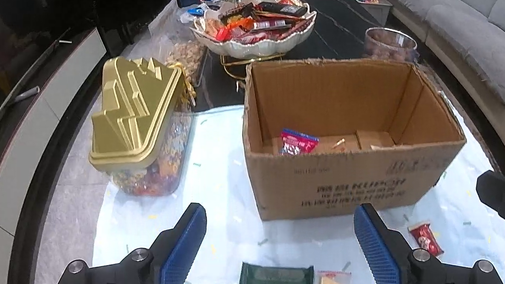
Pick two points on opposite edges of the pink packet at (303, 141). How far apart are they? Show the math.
Physical size ≈ 5.3 cm
Edges: (282, 141), (318, 141)
Size in the image = 318 - 282 = 36 px
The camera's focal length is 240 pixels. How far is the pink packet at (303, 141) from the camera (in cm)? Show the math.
Distance = focal length · physical size / size in the image = 240 · 5.3 / 36 = 35.3 cm
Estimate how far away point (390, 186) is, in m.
0.255
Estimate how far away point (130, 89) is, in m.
0.287
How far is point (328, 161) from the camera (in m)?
0.208
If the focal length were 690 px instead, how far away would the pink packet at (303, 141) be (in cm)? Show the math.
Distance = focal length · physical size / size in the image = 690 · 5.3 / 36 = 101.6 cm
